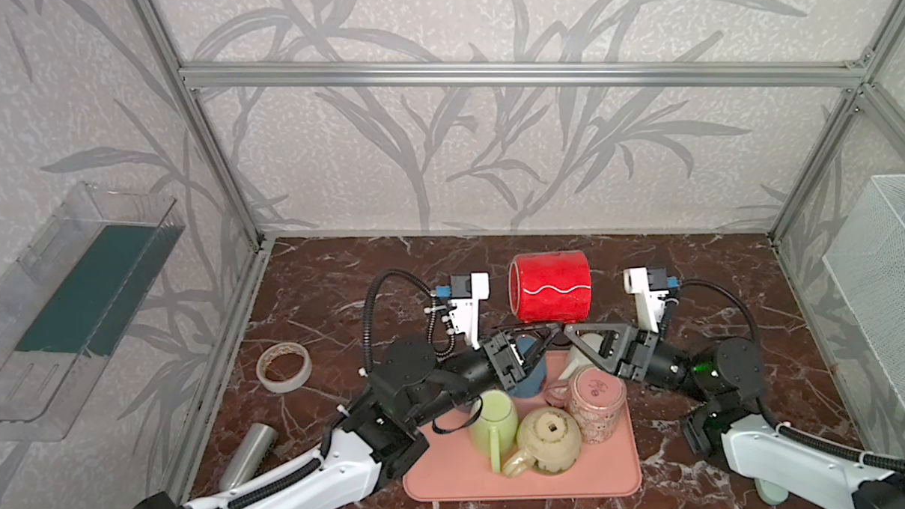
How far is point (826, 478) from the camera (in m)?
0.51
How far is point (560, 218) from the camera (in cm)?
124.7
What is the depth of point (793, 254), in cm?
124.8
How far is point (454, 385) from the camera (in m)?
0.63
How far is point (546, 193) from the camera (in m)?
1.21
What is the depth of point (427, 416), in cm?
63.0
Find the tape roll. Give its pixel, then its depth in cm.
(295, 382), 98.6 cm
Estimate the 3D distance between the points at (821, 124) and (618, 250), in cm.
45.6
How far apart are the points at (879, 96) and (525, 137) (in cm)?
62.1
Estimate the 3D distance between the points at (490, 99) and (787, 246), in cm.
76.4
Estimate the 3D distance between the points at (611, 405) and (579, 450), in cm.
8.8
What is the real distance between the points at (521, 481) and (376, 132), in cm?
69.8
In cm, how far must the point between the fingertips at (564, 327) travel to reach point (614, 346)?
6.6
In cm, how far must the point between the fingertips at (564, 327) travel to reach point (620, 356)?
7.8
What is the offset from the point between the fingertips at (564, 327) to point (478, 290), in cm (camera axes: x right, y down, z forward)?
-10.7, -4.7, -4.4
